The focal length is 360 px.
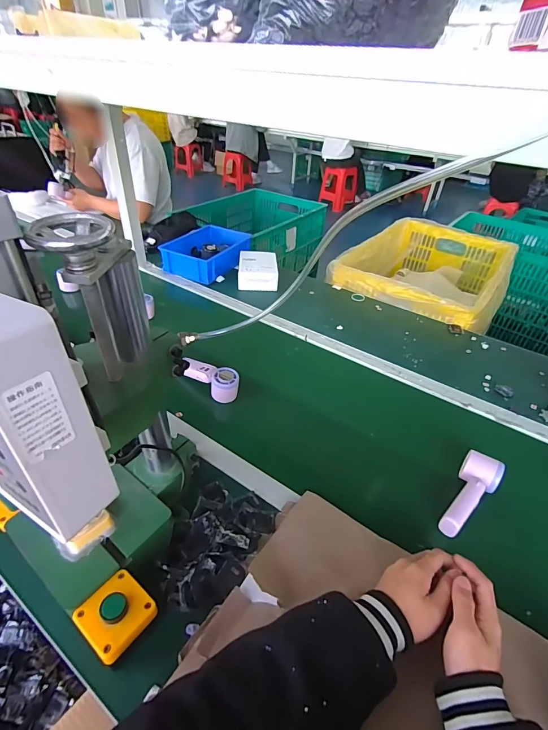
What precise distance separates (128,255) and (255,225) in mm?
1715

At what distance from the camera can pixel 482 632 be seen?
0.382 m

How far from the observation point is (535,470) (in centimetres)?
68.8

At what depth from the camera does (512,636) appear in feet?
1.463

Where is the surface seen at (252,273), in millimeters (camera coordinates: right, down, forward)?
(-65, -281, 1103)

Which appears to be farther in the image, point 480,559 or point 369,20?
point 480,559

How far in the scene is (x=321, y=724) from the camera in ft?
1.092

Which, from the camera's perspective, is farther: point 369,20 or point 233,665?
point 233,665

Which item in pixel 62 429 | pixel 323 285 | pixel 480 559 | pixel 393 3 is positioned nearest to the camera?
pixel 62 429

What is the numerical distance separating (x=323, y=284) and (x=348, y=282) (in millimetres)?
95

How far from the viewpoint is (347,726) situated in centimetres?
34.3

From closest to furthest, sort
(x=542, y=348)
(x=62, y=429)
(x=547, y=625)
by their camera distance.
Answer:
(x=62, y=429)
(x=547, y=625)
(x=542, y=348)

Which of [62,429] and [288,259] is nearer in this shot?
[62,429]

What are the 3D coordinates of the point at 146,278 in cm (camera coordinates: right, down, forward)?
(-44.3, -30.0, 124.5)

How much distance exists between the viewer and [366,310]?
107.5 centimetres

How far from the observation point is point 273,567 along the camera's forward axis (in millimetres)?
487

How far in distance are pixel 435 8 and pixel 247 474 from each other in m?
0.622

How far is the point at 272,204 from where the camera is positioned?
1871 millimetres

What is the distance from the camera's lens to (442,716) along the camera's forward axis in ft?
1.207

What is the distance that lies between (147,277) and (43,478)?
45.19 inches

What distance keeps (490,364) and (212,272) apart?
0.824 m

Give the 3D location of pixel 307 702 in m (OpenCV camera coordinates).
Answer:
(0.031, 0.316, 0.335)

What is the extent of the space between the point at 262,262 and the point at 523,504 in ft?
2.994
